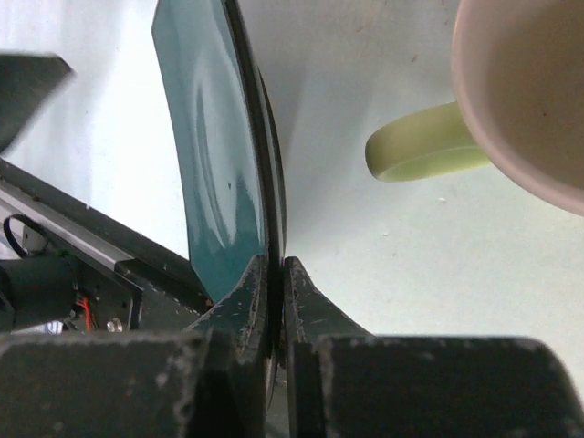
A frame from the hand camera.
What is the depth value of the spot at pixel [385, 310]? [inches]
8.6 inches

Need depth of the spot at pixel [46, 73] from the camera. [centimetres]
22.0 centimetres

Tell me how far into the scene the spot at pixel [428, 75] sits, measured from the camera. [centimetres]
19.7 centimetres

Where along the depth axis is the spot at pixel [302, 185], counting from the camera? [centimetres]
24.0 centimetres

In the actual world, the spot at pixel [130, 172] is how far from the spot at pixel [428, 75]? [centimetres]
24.8 centimetres

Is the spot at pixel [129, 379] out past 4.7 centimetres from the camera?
no

